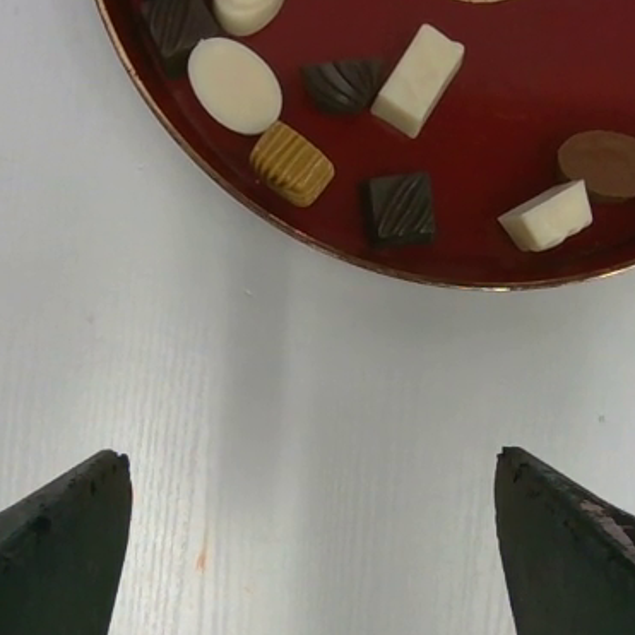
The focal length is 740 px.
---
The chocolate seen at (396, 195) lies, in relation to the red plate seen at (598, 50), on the left side of it in the image.
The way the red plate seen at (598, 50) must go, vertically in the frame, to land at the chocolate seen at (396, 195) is down.
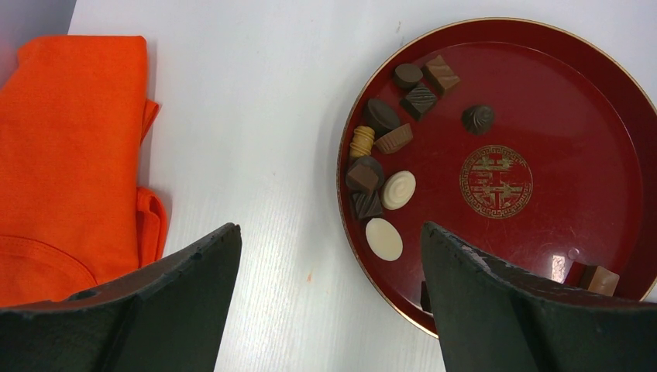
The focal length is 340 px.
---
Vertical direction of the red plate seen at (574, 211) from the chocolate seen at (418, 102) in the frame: down
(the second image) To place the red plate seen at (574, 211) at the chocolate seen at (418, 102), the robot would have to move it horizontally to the left in the image.
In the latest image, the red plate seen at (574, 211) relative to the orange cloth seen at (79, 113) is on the right.
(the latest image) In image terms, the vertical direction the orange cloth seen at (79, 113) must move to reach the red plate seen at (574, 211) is down.
